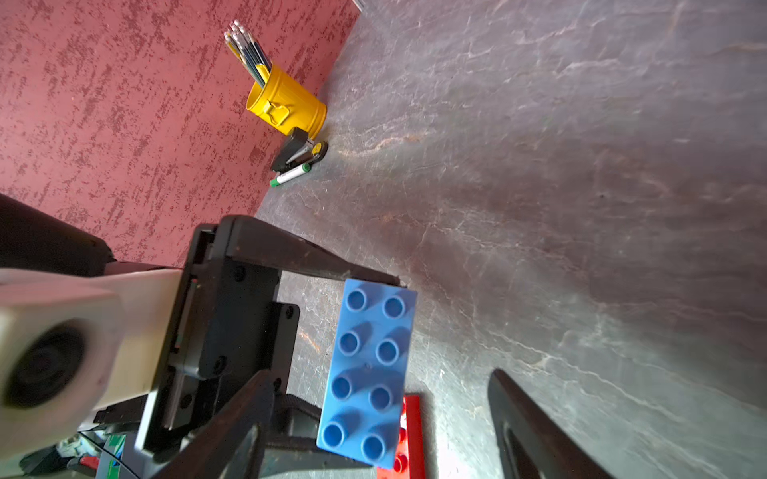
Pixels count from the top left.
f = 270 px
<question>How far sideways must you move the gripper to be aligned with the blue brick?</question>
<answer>Left by 0.4 centimetres.</answer>
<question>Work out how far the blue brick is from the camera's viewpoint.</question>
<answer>10.7 centimetres.</answer>
